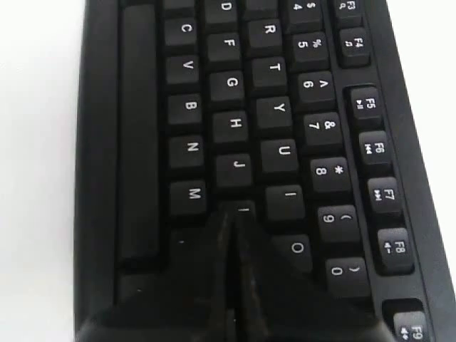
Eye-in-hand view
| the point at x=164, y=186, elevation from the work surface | 0.6 inches |
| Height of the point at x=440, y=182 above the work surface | 0.0 inches |
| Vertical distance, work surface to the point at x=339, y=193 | 0.7 inches |
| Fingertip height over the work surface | 1.2 inches |
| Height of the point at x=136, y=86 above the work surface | 0.6 inches |
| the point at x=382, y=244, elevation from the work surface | 0.7 inches |
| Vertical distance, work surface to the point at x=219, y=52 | 0.6 inches |
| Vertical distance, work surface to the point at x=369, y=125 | 0.7 inches |
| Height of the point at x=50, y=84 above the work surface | 0.0 inches |
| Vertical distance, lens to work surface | 6.1 inches |
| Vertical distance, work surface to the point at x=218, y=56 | 0.6 inches |
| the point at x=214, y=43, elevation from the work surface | 0.6 inches |
